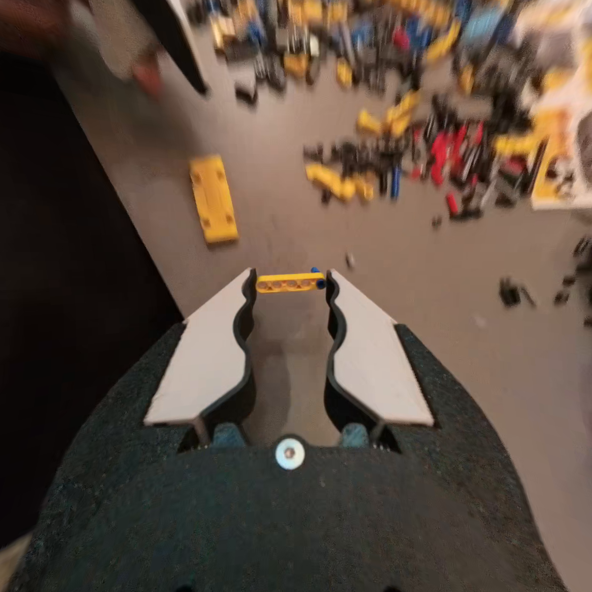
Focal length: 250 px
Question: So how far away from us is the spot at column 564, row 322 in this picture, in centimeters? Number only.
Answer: 21.5

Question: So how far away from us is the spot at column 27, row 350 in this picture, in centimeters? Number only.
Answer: 13.7

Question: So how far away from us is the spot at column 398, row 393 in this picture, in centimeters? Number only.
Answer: 6.9

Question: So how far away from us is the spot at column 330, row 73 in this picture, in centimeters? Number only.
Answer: 19.4

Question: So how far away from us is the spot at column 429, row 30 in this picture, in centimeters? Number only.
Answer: 19.9

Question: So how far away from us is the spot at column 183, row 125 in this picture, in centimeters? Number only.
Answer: 18.0

